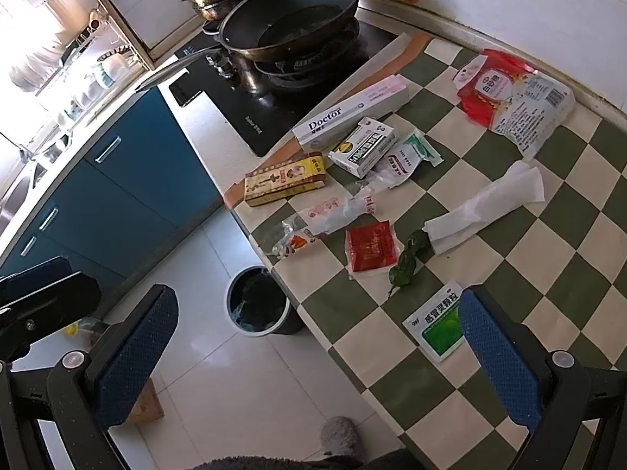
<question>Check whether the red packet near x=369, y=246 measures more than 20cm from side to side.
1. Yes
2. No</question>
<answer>2</answer>
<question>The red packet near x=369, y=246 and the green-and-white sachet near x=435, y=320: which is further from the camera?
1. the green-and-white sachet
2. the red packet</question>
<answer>2</answer>
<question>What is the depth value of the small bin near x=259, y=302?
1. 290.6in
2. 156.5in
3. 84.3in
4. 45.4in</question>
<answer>4</answer>
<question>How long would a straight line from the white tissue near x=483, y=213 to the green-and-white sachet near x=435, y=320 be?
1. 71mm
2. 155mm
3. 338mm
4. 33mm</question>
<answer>2</answer>
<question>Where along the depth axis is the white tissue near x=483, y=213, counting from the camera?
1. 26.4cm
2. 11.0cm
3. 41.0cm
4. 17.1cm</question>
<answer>3</answer>
